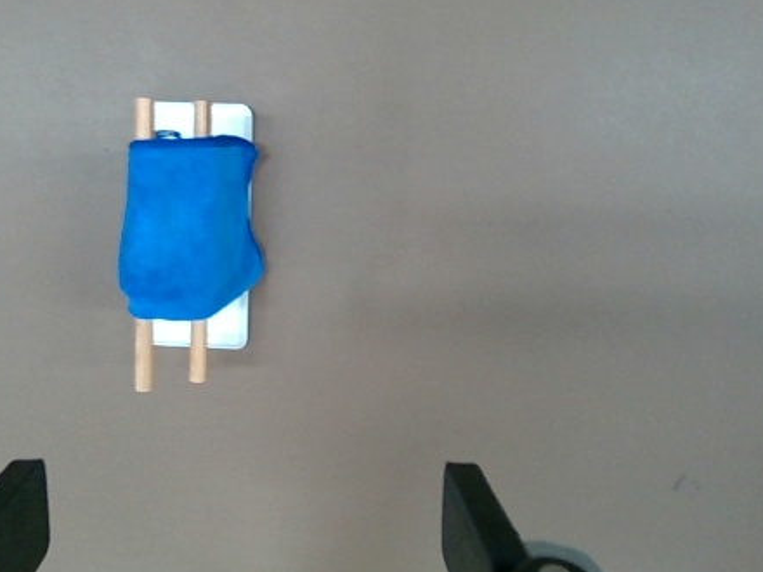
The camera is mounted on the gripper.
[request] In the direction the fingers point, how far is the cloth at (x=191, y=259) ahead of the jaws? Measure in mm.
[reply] 386
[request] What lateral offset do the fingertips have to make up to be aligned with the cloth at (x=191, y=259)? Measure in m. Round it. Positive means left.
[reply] +0.07
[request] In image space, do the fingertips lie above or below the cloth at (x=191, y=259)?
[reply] below
